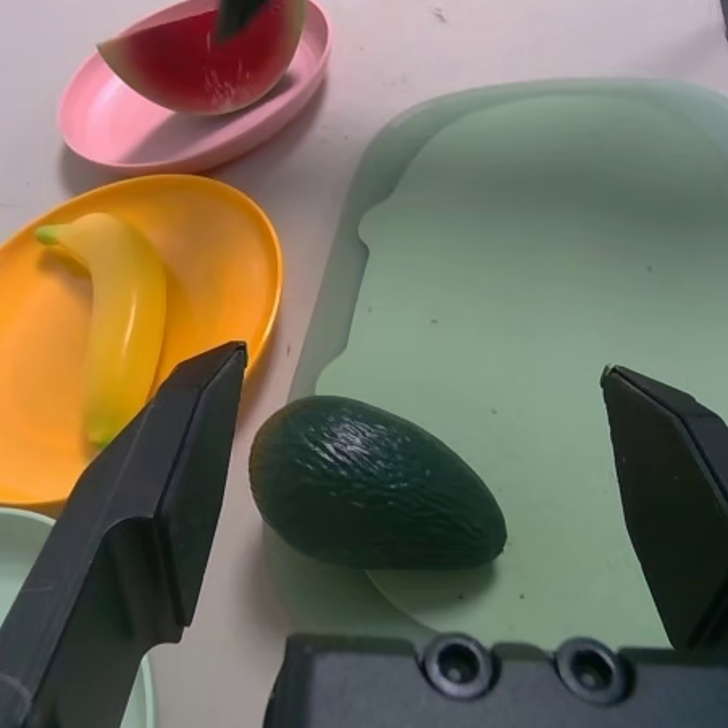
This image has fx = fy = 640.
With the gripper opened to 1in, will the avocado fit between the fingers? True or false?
false
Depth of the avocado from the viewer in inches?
7.9in
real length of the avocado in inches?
3.5in
